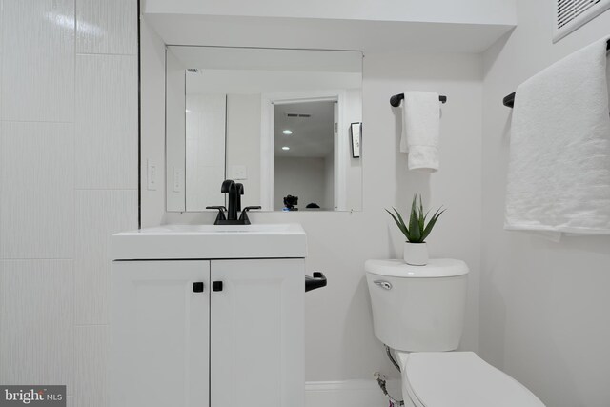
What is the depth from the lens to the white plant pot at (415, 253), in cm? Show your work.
Edges: (403, 253), (428, 253)
Physical size across the view ≈ 10.5 cm
Apparent size = 428 - 403 = 25 px
Focal length ≈ 290 px
Distance from the camera = focal length * physical size / apparent size = 290 * 10.5 / 25 = 121.8 cm
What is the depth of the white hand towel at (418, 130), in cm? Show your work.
Edges: (421, 91), (419, 169)
Physical size across the view ≈ 35.2 cm
Apparent size = sqrt((421 - 419)^2 + (169 - 91)^2) = 78 px
Distance from the camera = focal length * physical size / apparent size = 290 * 35.2 / 78 = 130.9 cm
